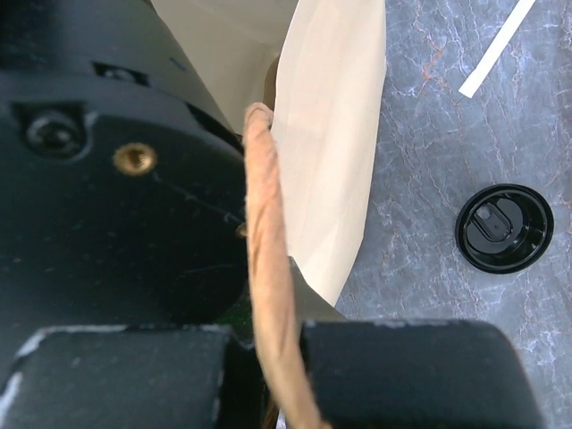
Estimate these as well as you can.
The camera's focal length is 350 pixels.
camera depth of the black lid at (505,223) = 35.2 centimeters
required jaw opening for the black lid at (505,223) = 8.9 centimeters
